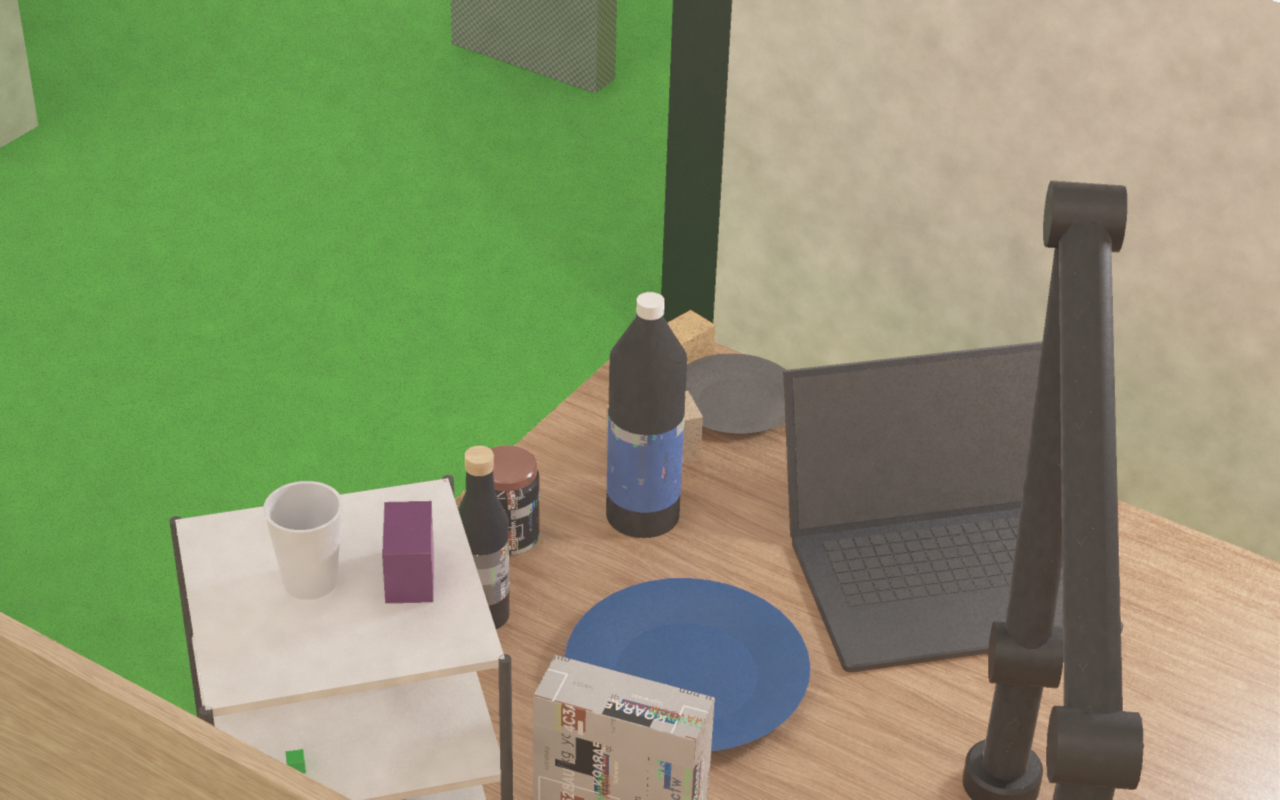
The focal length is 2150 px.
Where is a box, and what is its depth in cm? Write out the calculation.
Location: (408, 552)
Opposite edges: (408, 501), (408, 602)
Apparent size = 602 - 501 = 101 px
Physical size: about 9.4 cm
Distance = focal length * physical size / apparent size = 2150 * 9.4 / 101 = 200.1 cm
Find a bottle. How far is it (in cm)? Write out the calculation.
Location: (646, 424)
Opposite edges: (608, 414), (684, 415)
Apparent size = sqrt((684 - 608)^2 + (415 - 414)^2) = 76 px
Physical size: about 8.6 cm
Distance = focal length * physical size / apparent size = 2150 * 8.6 / 76 = 243.3 cm
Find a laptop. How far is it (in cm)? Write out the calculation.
Location: (910, 498)
Opposite edges: (906, 356), (940, 659)
Apparent size = sqrt((940 - 906)^2 + (659 - 356)^2) = 305 px
Physical size: about 35.8 cm
Distance = focal length * physical size / apparent size = 2150 * 35.8 / 305 = 252.4 cm
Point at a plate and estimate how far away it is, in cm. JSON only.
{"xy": [702, 650], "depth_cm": 238.2}
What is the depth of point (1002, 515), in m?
2.565
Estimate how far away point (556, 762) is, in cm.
206.4
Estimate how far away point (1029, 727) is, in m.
2.160
